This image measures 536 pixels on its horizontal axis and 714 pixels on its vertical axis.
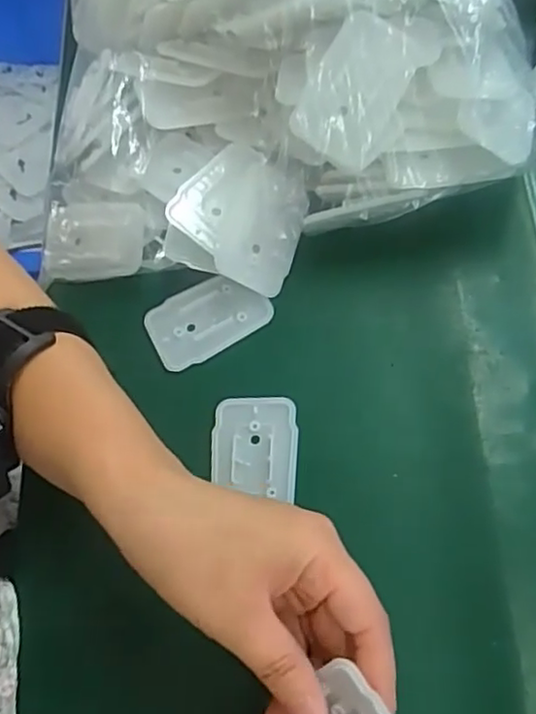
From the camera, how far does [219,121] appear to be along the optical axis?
0.380 metres

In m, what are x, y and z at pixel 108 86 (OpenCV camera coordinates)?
(-0.091, -0.155, 0.379)

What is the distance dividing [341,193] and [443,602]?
0.712 feet

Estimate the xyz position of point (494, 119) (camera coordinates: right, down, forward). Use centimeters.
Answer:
(11.5, -11.9, 31.8)

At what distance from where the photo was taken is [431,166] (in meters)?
0.332

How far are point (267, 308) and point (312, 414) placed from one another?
0.224ft

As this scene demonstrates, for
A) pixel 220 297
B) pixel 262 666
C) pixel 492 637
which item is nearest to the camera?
pixel 262 666

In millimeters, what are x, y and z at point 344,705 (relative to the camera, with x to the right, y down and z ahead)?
(29, 132, 233)

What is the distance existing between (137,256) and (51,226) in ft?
0.226

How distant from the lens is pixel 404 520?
0.311 m

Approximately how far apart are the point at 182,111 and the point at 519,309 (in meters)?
0.222

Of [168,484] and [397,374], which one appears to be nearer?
[168,484]

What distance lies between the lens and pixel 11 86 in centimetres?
75.0

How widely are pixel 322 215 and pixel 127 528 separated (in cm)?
19.6

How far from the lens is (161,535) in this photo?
0.231 m

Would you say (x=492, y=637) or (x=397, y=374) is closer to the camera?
(x=492, y=637)

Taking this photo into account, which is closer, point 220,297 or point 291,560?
point 291,560

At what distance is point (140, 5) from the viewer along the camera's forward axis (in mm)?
375

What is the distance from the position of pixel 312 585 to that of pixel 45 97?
0.672m

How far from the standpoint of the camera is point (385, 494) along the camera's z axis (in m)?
0.318

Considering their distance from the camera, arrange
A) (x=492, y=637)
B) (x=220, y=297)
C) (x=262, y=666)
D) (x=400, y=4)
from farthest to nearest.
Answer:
(x=220, y=297)
(x=400, y=4)
(x=492, y=637)
(x=262, y=666)

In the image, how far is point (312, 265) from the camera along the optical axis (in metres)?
0.377

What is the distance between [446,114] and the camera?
0.326 m
